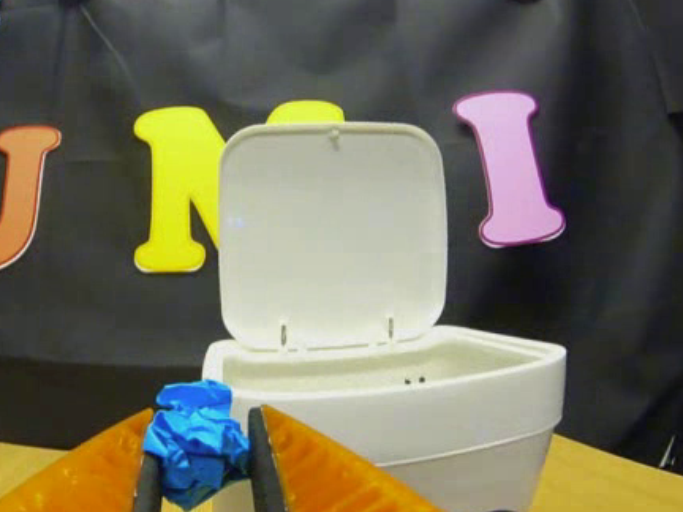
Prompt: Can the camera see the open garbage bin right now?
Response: Yes

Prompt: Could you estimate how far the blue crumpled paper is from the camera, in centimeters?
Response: 12.5

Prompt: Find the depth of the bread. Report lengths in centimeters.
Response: Not in this picture

